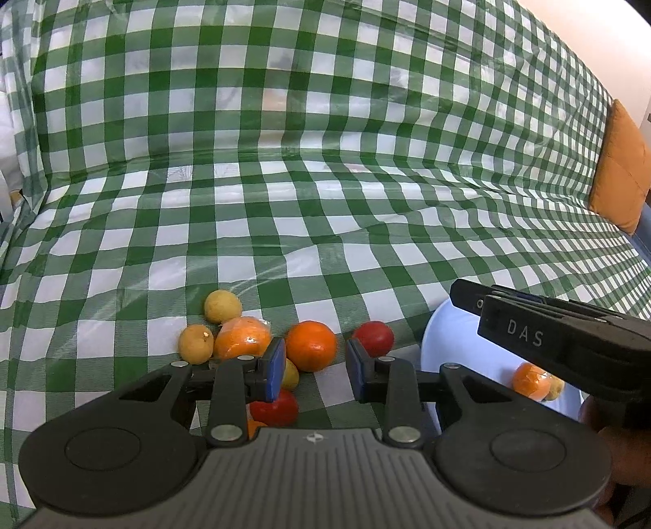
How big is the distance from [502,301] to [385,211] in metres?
0.268

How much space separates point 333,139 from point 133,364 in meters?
0.382

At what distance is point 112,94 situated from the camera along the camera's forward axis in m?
0.261

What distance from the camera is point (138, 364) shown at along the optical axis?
181mm

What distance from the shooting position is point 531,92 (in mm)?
431

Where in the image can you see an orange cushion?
(620, 166)

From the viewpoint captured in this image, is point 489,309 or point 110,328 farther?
point 110,328

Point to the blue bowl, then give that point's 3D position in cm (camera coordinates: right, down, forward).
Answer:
(455, 346), at (12.4, 6.7, 24.5)

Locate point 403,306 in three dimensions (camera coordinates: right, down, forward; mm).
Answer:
(78, 32, 268)

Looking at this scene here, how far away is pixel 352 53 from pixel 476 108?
0.828ft

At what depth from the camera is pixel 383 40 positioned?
0.334m

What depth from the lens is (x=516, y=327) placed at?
0.105 meters

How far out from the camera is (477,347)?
9.84 inches

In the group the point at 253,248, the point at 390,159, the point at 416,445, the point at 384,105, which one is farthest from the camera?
the point at 390,159

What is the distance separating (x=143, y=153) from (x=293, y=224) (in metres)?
0.226

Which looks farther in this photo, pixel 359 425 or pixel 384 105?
pixel 384 105

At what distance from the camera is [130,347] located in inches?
7.38

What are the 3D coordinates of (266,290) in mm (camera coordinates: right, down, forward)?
(-43, 16, 252)

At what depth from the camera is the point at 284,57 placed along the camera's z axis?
12.39 inches
